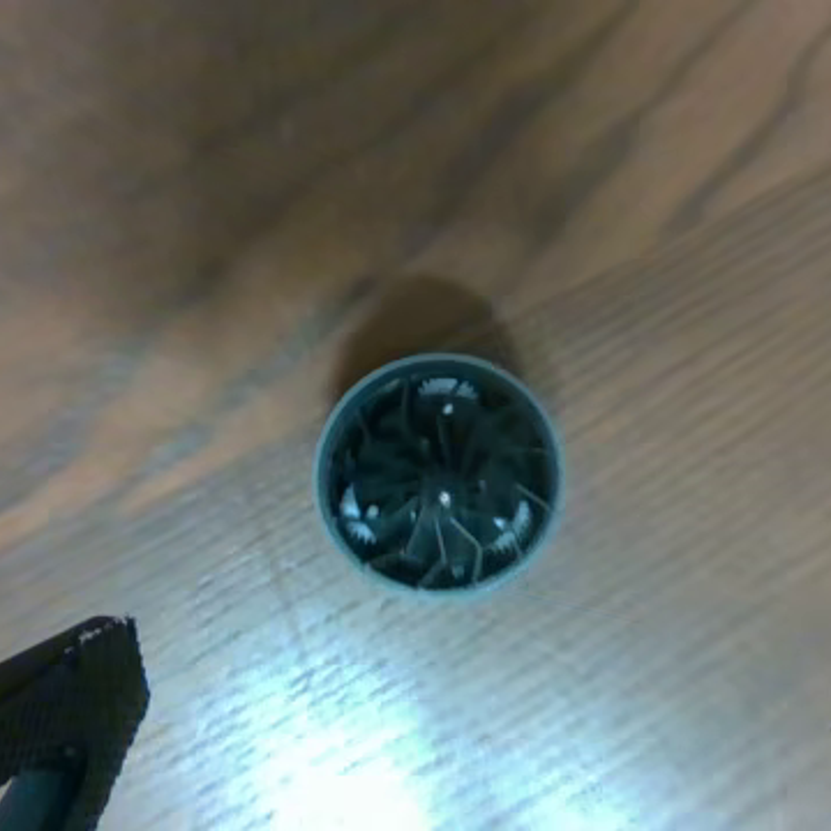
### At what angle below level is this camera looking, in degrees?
84

